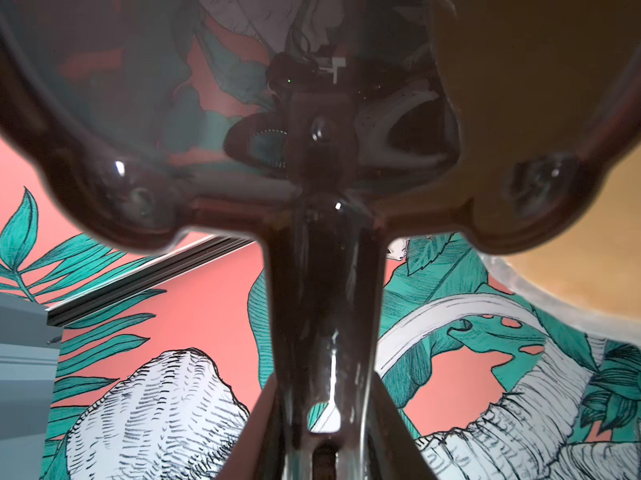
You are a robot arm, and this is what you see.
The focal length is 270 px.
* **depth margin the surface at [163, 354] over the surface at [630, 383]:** 5.6 inches.
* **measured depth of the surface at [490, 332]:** 17.6 inches.
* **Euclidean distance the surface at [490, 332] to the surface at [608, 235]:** 16.8 inches.
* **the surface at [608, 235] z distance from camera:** 3.6 inches.
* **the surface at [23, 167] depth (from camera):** 14.6 inches.
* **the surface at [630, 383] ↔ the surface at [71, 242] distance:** 36.2 inches.
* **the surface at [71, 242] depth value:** 19.2 inches.
